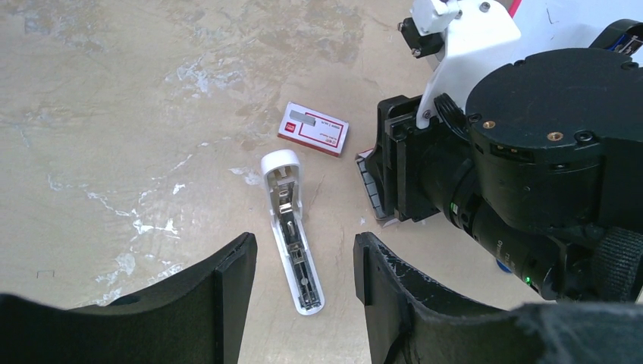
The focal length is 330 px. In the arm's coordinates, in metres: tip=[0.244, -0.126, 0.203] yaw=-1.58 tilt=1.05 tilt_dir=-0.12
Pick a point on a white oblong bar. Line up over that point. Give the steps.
White oblong bar: at (292, 231)
Where the gripper would land: (283, 248)
Error right in the image ≈ 0.006 m
Error up in the image ≈ 0.015 m
Image right, in the arm's axes = (cos(yaw), sin(yaw)) = (cos(-1.58), sin(-1.58)) = (-0.009, -1.000)
Image up, in the arm's axes = (-sin(yaw), cos(yaw)) = (1.000, -0.009)
Move = error right × image right + error up × image up = 0.006 × (-0.009, -1.000) + 0.015 × (1.000, -0.009) = (0.015, -0.006) m
Target = tip + move = (0.244, -0.126) + (0.015, -0.006) = (0.259, -0.132) m
Distance to move = √(0.015² + (-0.006)²) = 0.016 m
Lined up before moving (within 0.02 m)? 0.016 < 0.02, so yes
